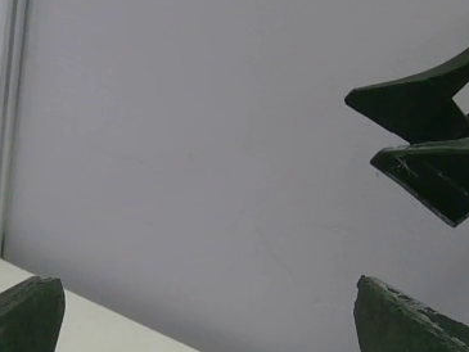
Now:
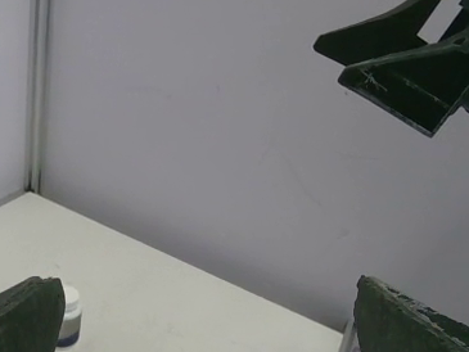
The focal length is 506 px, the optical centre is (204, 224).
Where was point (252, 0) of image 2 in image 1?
[223, 75]
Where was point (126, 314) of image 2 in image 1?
out of view
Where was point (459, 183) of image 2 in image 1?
[425, 252]
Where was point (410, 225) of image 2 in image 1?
hidden
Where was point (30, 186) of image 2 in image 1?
out of view
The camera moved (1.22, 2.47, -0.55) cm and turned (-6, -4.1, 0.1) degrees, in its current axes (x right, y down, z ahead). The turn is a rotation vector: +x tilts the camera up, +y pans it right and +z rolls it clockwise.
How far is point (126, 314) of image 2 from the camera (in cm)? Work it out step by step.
Match in image 1: out of view, so can't triangulate
Depth: about 81.6 cm
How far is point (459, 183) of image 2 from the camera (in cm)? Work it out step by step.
Match in image 1: (425, 252)
Lens distortion: small
Without the rotation = (425, 252) rotated by (6, 4.1, -0.1) degrees = (470, 199)
Shift in y = 199 - 183 = 16 px
Pixels from centre = 199 - 224 = -25 px
Depth = (focal length * move down - pixels from centre * move ahead) / shift = (506 * 2.47 - (-25) * (-0.55)) / 16 = (1249.82 - 13.75) / 16 = 1236.07 / 16 = 77.3 cm
